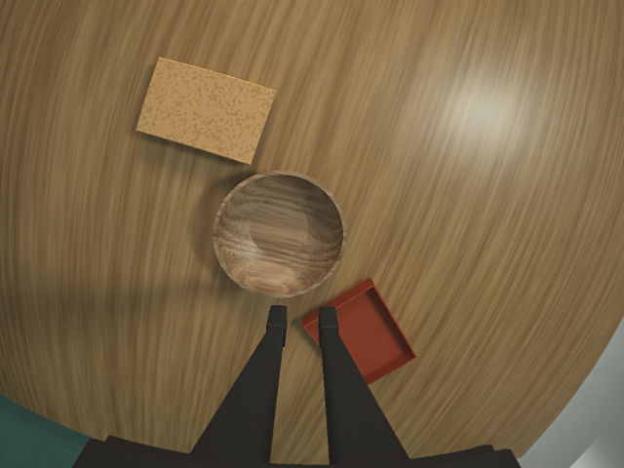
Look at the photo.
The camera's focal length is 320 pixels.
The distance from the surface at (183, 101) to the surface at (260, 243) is 11 centimetres.
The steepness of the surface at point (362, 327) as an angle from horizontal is 0°.
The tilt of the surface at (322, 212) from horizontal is 35°.
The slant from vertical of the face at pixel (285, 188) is 59°.
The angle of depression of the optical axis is 70°.
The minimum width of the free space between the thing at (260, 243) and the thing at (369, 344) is 3 centimetres.
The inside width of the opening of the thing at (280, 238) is 8 centimetres.
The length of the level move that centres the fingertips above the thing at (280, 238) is 4 centimetres.
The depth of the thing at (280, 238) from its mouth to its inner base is 2 centimetres.
